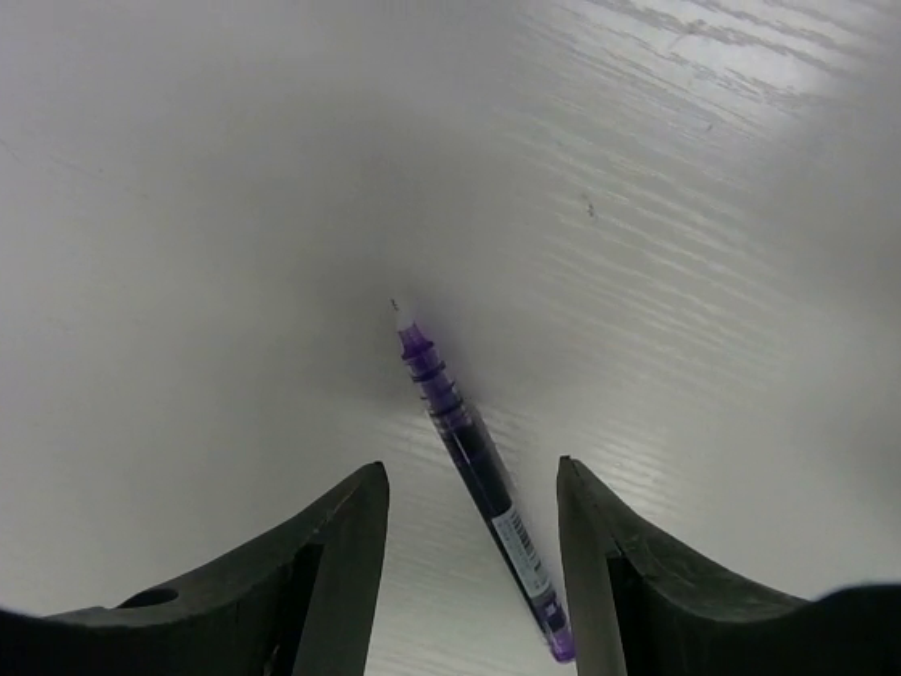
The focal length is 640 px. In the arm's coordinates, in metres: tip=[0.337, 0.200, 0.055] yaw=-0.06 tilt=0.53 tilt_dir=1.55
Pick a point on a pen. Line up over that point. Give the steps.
Pen: at (470, 446)
Where the gripper would land: (477, 428)
Error right in the picture ≈ -0.002 m
Error up in the picture ≈ -0.005 m
Picture right, in the arm's axes = (cos(yaw), sin(yaw)) = (cos(-0.06), sin(-0.06)) = (0.998, -0.060)
Picture up, in the arm's axes = (-sin(yaw), cos(yaw)) = (0.060, 0.998)
Move = error right * picture right + error up * picture up = -0.002 * (0.998, -0.060) + (-0.005) * (0.060, 0.998) = (-0.002, -0.005) m
Goal = tip + move = (0.337, 0.200) + (-0.002, -0.005) = (0.335, 0.195) m
Distance to move = sqrt((-0.002)^2 + (-0.005)^2) = 0.005 m
Lined up already (within 0.02 m)? 0.005 < 0.02, so yes
